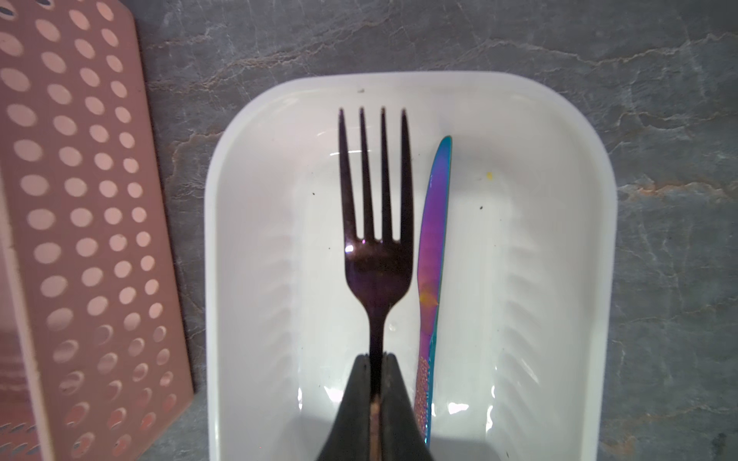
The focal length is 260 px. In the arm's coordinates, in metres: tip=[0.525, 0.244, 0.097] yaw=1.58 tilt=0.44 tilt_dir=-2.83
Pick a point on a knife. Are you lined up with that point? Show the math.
Knife: at (433, 260)
Going straight down, the gripper lands at: (386, 297)
Offset right in the image ≈ 0.028 m
Offset up in the image ≈ 0.026 m
Image right, in the arm's axes = (cos(yaw), sin(yaw)) = (cos(1.58), sin(1.58)) = (-0.009, 1.000)
Image up, in the arm's axes = (-sin(yaw), cos(yaw)) = (-1.000, -0.009)
Move = offset right · image right + offset up · image up = 0.028 · (-0.009, 1.000) + 0.026 · (-1.000, -0.009) = (-0.026, 0.028) m
Goal = tip + move = (0.525, 0.244) + (-0.026, 0.028) = (0.499, 0.272) m
Distance to move = √((-0.026)² + 0.028²) = 0.038 m
Lined up (within 0.02 m)? 0.038 ≥ 0.02, so no
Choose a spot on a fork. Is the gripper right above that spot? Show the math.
Fork: at (377, 271)
Going straight down, the gripper lands at: (386, 297)
Offset right in the image ≈ 0.003 m
Offset up in the image ≈ 0.035 m
Image right, in the arm's axes = (cos(yaw), sin(yaw)) = (cos(1.58), sin(1.58)) = (-0.009, 1.000)
Image up, in the arm's axes = (-sin(yaw), cos(yaw)) = (-1.000, -0.009)
Move = offset right · image right + offset up · image up = 0.003 · (-0.009, 1.000) + 0.035 · (-1.000, -0.009) = (-0.035, 0.003) m
Goal = tip + move = (0.525, 0.244) + (-0.035, 0.003) = (0.490, 0.247) m
Distance to move = √((-0.035)² + 0.003²) = 0.035 m
Lined up (within 0.02 m)? 0.035 ≥ 0.02, so no
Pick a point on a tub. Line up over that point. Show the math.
Tub: at (246, 131)
Going straight down, the gripper lands at: (386, 297)
Offset right in the image ≈ -0.056 m
Offset up in the image ≈ 0.086 m
Image right, in the arm's axes = (cos(yaw), sin(yaw)) = (cos(1.58), sin(1.58)) = (-0.009, 1.000)
Image up, in the arm's axes = (-sin(yaw), cos(yaw)) = (-1.000, -0.009)
Move = offset right · image right + offset up · image up = -0.056 · (-0.009, 1.000) + 0.086 · (-1.000, -0.009) = (-0.085, -0.057) m
Goal = tip + move = (0.525, 0.244) + (-0.085, -0.057) = (0.440, 0.187) m
Distance to move = √((-0.085)² + (-0.057)²) = 0.102 m
Lined up already (within 0.02 m)? 0.102 ≥ 0.02, so no
